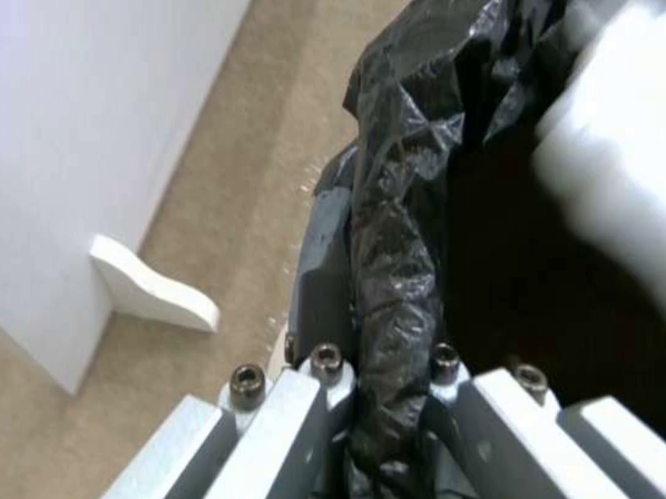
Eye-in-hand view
From the viewpoint of this photo, the surface at (125, 295) is 20.0 in away.
Along the camera's viewing axis, the surface at (135, 285) is 19.3 in out.
Between the surface at (68, 423) and the surface at (202, 114), the one that lies farther from the camera is the surface at (202, 114).
The surface at (163, 60) has a depth from the camera of 22.1 in.
The surface at (197, 242) sits 23.7 in from the camera.
